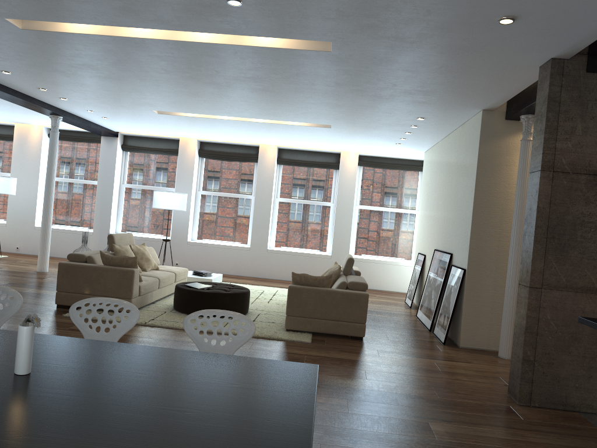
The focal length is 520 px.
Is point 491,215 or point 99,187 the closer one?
point 491,215

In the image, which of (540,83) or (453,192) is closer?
(540,83)

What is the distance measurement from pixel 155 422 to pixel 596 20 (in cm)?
381

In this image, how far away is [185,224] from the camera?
464 inches

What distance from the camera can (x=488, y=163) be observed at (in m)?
6.47

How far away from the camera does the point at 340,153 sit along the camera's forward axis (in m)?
11.9

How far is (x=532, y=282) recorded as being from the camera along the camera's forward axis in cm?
444

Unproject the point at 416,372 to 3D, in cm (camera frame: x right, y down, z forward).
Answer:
(118, 149, 519)

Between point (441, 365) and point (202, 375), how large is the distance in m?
3.99

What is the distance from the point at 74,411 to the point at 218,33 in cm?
371

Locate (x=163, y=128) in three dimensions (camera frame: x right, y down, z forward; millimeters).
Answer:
(-2735, -1943, 10476)

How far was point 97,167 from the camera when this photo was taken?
12.3 meters

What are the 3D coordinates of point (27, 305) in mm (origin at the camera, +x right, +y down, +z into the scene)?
(-3465, 1038, 6601)

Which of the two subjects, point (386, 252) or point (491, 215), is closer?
point (491, 215)

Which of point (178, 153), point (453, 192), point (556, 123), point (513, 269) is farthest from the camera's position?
point (178, 153)

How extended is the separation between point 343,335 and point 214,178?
22.1ft

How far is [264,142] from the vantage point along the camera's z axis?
36.5 feet

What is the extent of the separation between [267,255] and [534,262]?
774cm

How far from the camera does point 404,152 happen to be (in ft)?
35.2

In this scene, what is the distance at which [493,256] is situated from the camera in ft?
21.2

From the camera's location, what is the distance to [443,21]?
3880mm

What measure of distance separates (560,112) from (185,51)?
356 centimetres

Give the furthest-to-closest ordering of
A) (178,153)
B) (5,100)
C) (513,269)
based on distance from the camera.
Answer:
(178,153)
(5,100)
(513,269)
